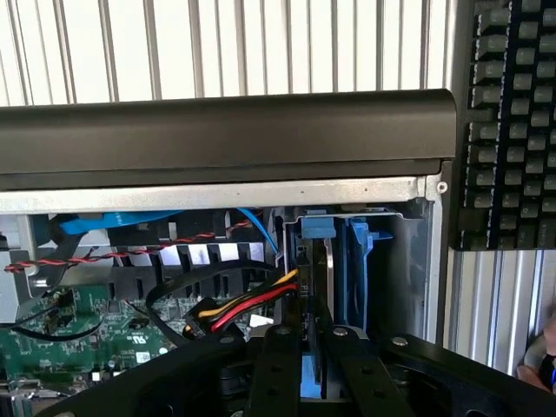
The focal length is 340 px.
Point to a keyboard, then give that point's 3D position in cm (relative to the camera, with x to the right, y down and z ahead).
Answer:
(512,122), at (19.6, -7.5, 28.1)

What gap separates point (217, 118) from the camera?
0.483ft

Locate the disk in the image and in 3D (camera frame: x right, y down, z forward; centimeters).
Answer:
(330,269), at (2.8, 3.0, 18.0)

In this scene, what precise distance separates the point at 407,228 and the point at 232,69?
8.51 inches

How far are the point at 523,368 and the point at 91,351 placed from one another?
44.5cm

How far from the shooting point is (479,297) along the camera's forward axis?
1.138 ft

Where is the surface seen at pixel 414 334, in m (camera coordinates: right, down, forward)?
(0.075, 0.067, 0.186)

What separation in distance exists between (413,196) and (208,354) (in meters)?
0.11

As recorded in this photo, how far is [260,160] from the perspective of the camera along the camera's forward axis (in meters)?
0.15

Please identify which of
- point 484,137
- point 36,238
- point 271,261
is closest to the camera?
point 36,238

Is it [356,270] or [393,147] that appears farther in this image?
[356,270]

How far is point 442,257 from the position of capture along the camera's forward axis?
0.531 ft

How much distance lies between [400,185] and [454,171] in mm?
194

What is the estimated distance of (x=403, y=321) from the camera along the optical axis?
0.668 ft

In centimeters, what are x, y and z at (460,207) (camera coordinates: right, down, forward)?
(16.5, -0.5, 30.7)

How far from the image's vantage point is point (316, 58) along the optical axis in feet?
1.02

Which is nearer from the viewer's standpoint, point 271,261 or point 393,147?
point 393,147

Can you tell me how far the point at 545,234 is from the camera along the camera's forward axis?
0.30m

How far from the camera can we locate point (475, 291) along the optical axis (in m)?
0.35
